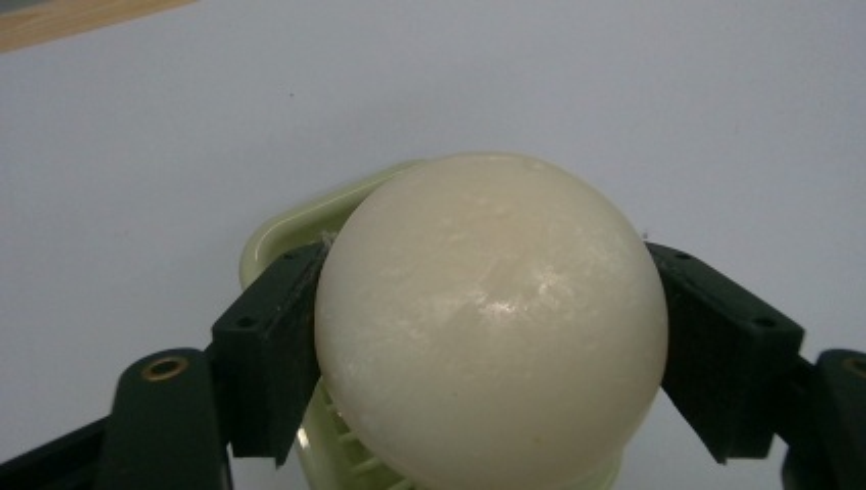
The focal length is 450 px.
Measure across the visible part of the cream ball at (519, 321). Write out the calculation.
Actual size ≈ 6.1 cm
Edges: (317, 321), (664, 321)
Size in the image = 664 - 317 = 347 px
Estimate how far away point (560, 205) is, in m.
0.078
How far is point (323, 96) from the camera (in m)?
0.218
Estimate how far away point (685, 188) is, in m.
0.194
